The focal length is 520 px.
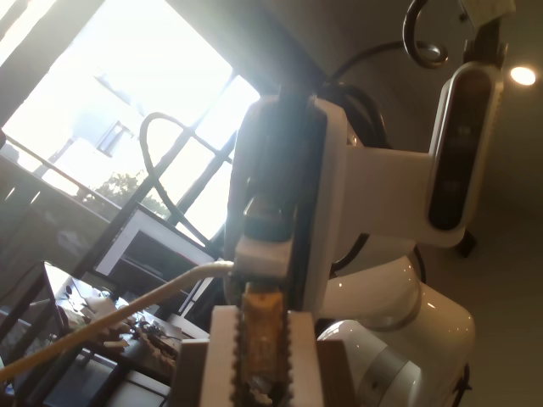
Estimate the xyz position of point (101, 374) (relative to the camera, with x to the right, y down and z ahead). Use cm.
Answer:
(-78.8, 76.9, 240.2)

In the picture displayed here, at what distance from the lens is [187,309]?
2405 mm

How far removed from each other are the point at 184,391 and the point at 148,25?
2652 mm

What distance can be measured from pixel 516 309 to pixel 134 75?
2.827 m

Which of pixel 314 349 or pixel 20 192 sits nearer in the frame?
pixel 314 349

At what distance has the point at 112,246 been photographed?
200.3 cm

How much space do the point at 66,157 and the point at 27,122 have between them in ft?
0.766

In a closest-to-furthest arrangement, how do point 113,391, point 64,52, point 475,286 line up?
point 64,52, point 113,391, point 475,286

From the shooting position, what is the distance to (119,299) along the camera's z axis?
206.0 centimetres

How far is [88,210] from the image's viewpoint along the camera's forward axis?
101.98 inches

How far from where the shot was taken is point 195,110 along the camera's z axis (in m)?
2.839

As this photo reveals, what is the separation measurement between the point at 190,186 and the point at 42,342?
4.061 feet

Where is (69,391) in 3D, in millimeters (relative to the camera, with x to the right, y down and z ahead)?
(-909, 826, 2345)

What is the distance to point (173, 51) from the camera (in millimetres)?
2632

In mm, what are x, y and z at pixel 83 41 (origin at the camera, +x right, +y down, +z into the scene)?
(-871, -766, 2407)

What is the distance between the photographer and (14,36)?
2.059m

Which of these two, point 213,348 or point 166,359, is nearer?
point 213,348

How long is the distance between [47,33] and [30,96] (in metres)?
0.377

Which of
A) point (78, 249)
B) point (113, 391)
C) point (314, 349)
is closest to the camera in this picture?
point (314, 349)

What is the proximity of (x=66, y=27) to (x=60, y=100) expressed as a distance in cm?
43.3

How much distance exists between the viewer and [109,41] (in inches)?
96.91

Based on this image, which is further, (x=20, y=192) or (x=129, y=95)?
(x=129, y=95)

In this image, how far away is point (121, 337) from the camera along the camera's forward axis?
1.849 meters
